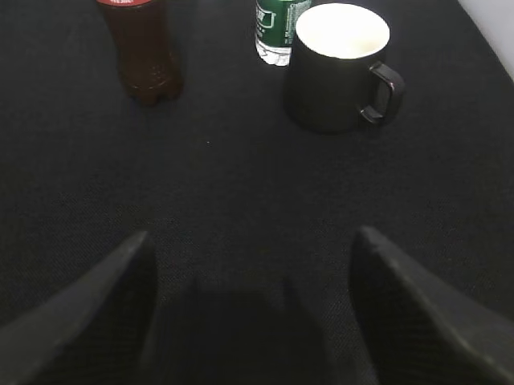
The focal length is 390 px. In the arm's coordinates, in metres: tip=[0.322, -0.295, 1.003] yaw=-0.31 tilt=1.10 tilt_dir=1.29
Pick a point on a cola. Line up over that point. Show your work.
Cola: at (145, 48)
Where the gripper would land: (267, 382)
Offset right in the picture ≈ -0.097 m
Offset up in the picture ≈ 0.254 m
Picture right, in the arm's axes = (cos(yaw), sin(yaw)) = (cos(-0.31), sin(-0.31)) = (0.952, -0.305)
Picture up, in the arm's axes = (-sin(yaw), cos(yaw)) = (0.305, 0.952)
Move = offset right × picture right + offset up × picture up = -0.097 × (0.952, -0.305) + 0.254 × (0.305, 0.952) = (-0.015, 0.271) m
Target = tip + move = (0.322, -0.295) + (-0.015, 0.271) = (0.307, -0.024) m
Length of the move = √((-0.015)² + 0.271²) = 0.271 m
Already lined up (within 0.02 m)? 0.271 ≥ 0.02, so no
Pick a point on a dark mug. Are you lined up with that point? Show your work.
Dark mug: at (333, 67)
Where the gripper would land: (267, 382)
Offset right in the picture ≈ 0.065 m
Offset up in the picture ≈ 0.226 m
Picture right, in the arm's axes = (cos(yaw), sin(yaw)) = (cos(-0.31), sin(-0.31)) = (0.952, -0.305)
Picture up, in the arm's axes = (-sin(yaw), cos(yaw)) = (0.305, 0.952)
Move = offset right × picture right + offset up × picture up = 0.065 × (0.952, -0.305) + 0.226 × (0.305, 0.952) = (0.131, 0.195) m
Target = tip + move = (0.322, -0.295) + (0.131, 0.195) = (0.453, -0.100) m
Length of the move = √(0.131² + 0.195²) = 0.235 m
Lined up (within 0.02 m)? 0.235 ≥ 0.02, so no
